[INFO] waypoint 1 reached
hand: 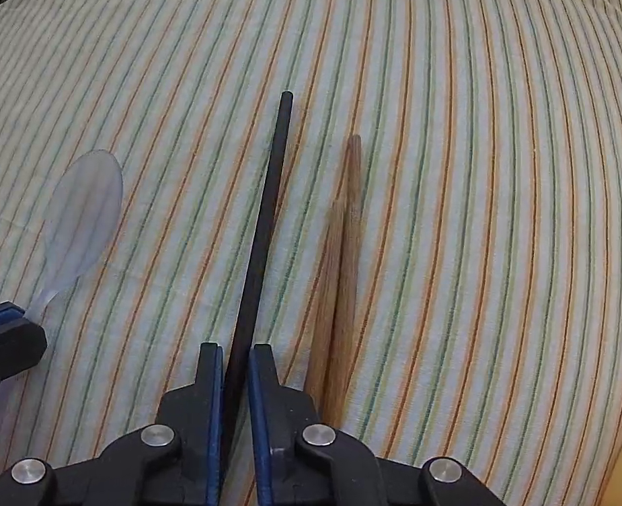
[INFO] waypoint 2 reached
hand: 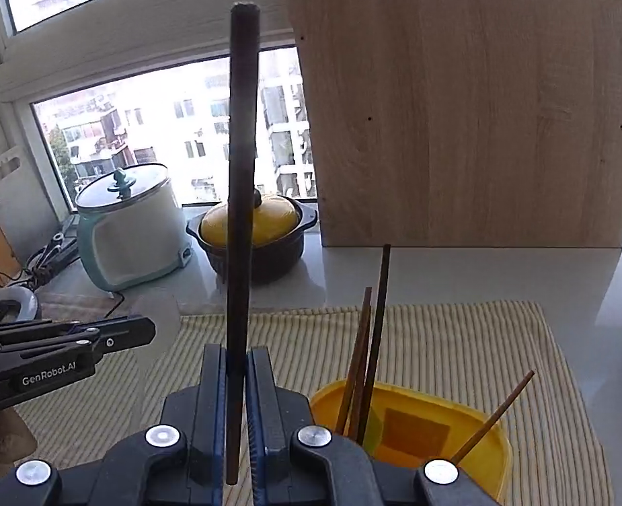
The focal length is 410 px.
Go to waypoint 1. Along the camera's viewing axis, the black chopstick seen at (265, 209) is 14.1 centimeters out.
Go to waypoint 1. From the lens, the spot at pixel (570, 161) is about 14.7 centimeters away.
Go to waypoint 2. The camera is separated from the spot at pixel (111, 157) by 75.5 centimeters.
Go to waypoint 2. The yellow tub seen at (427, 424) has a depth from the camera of 26.6 centimeters.
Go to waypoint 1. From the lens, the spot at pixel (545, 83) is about 15.7 centimeters away.
